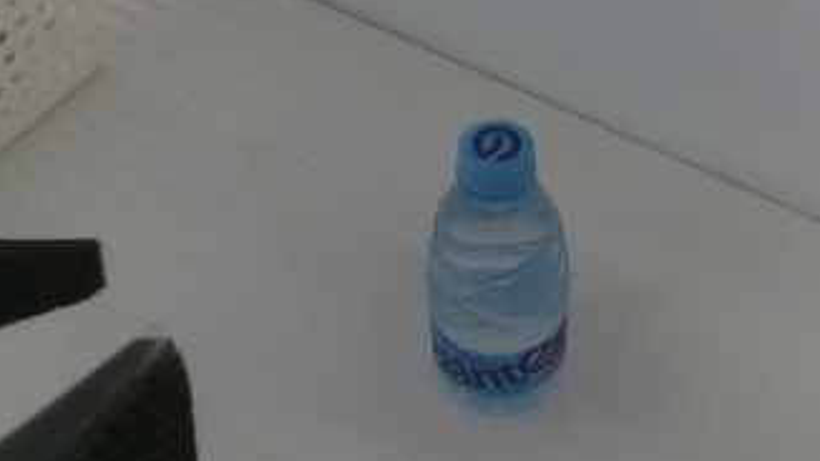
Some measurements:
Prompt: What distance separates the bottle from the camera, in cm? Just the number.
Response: 46.4

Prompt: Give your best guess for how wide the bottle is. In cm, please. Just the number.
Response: 5.8

